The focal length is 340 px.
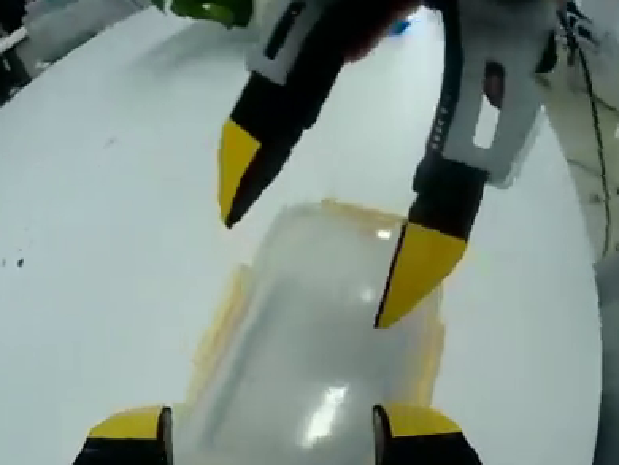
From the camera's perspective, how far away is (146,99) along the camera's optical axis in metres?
0.449

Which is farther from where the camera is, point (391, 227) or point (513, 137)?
point (391, 227)

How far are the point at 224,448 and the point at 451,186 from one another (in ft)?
0.664

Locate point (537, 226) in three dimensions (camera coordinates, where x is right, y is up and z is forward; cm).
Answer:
(24.4, 1.0, 29.9)

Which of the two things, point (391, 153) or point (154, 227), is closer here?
point (154, 227)

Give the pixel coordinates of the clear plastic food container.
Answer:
(303, 370)

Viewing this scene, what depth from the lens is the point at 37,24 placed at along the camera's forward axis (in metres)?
1.336

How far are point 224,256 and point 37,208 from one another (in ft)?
0.892

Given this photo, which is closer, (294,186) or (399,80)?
(294,186)

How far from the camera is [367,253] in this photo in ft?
0.911

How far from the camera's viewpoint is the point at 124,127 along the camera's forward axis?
404 millimetres

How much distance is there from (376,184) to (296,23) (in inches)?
9.15

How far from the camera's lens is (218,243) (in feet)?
0.928

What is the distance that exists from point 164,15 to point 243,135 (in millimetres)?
1011

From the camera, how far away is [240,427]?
0.631 feet

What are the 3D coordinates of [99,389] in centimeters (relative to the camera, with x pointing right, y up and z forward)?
(-15.8, -12.0, 19.9)

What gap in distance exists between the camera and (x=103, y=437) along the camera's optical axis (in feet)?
0.228

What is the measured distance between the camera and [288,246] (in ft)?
0.923

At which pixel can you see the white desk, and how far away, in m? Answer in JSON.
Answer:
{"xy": [38, 300], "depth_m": 0.241}
